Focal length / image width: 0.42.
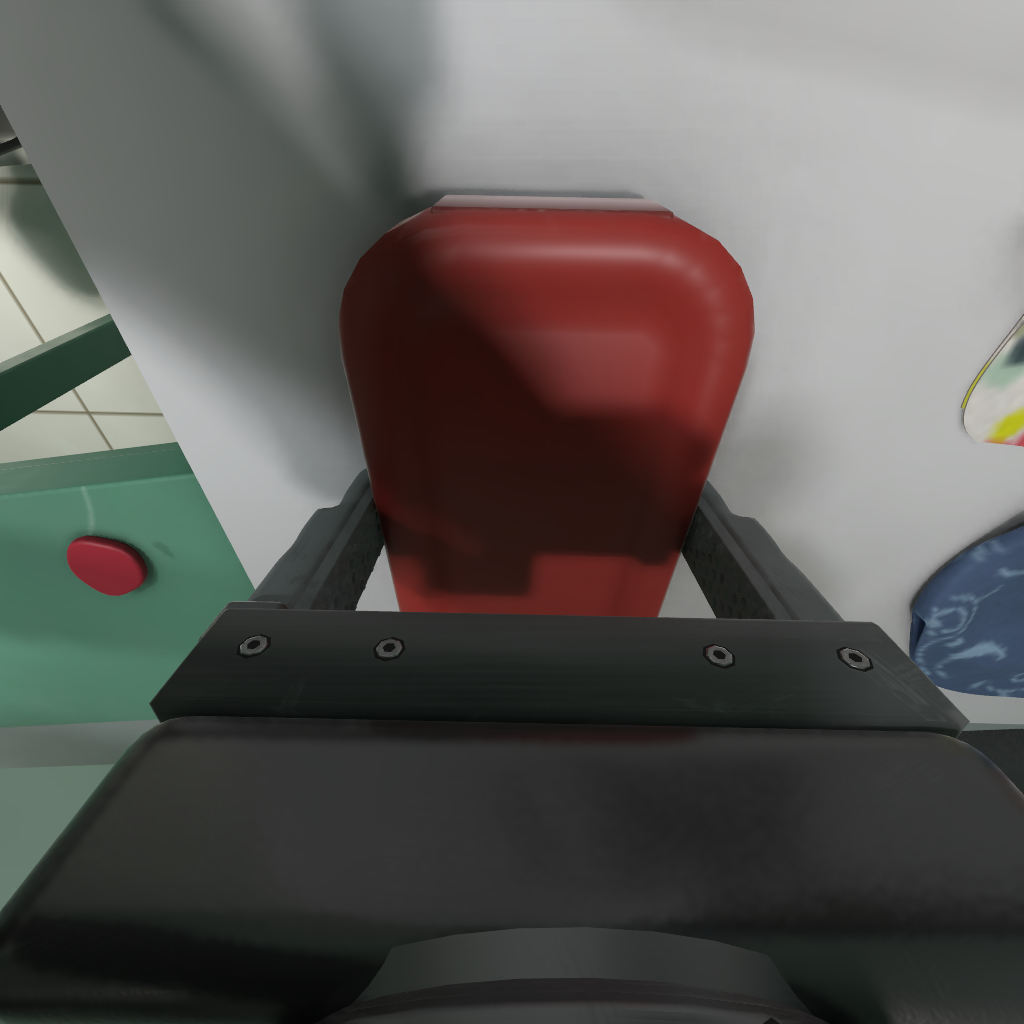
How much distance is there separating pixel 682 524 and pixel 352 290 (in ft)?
0.357

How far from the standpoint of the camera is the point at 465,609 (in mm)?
175

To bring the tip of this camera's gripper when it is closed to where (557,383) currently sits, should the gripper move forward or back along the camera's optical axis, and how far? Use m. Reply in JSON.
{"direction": "back", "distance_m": 0.048}

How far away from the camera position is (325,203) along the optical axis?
116 mm

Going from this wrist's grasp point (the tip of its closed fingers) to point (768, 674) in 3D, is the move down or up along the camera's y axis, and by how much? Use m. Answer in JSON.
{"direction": "down", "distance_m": 0.030}

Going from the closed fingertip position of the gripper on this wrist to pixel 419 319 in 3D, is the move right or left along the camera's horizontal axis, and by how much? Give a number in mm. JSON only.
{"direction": "left", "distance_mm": 29}

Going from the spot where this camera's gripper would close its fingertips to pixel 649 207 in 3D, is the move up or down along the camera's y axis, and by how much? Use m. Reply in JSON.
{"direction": "up", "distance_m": 0.058}

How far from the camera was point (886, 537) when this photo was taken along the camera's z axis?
184 millimetres

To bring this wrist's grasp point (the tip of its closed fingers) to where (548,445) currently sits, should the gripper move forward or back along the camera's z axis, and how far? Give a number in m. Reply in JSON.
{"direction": "back", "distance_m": 0.036}

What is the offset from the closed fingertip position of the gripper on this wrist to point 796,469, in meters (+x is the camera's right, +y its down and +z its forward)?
(0.095, -0.009, 0.001)

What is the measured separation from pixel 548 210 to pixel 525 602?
0.123 m

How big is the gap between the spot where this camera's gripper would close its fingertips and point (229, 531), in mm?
127

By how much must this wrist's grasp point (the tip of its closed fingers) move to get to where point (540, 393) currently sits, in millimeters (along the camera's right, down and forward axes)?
(0, -25, -46)

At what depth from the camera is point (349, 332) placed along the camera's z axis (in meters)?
0.105

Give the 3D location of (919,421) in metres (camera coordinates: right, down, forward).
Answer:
(0.134, -0.030, 0.151)

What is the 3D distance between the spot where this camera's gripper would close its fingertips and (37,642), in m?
0.317

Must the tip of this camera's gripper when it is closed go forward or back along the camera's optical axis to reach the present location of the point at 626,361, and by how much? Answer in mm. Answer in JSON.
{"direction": "back", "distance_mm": 52}

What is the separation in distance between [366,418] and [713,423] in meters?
0.089

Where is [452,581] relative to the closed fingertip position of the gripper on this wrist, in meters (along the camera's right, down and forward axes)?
(-0.029, 0.031, 0.002)

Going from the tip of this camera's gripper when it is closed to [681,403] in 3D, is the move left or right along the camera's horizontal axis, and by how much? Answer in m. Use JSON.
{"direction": "right", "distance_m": 0.036}
